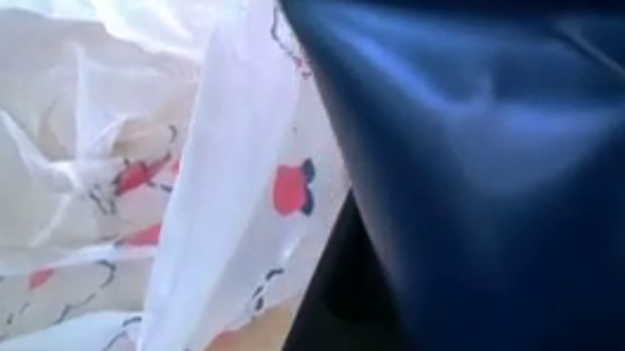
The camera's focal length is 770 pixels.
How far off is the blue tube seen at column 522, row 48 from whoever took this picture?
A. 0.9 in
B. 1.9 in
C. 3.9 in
B.
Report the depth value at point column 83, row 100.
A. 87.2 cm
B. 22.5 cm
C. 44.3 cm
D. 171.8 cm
C.
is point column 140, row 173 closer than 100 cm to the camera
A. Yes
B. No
A.
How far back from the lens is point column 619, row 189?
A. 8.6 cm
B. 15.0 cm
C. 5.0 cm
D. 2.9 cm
C.
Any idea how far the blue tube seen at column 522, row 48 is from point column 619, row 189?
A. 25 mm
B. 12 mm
B.
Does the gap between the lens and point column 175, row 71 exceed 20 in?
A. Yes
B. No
B.
